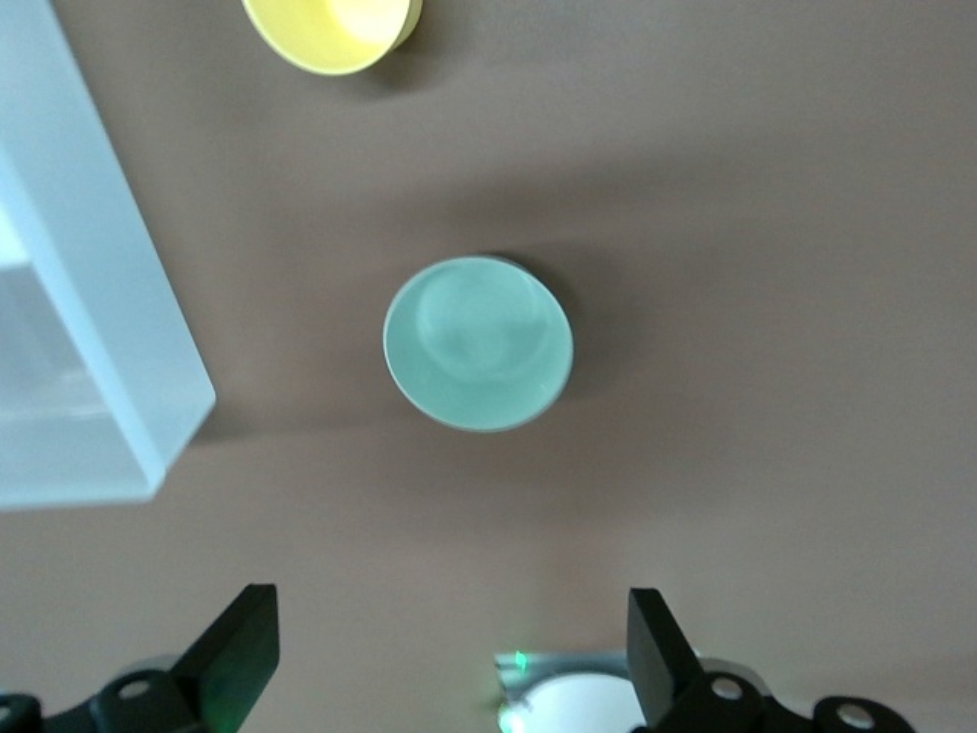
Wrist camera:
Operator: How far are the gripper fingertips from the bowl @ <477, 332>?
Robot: 26.6 cm.
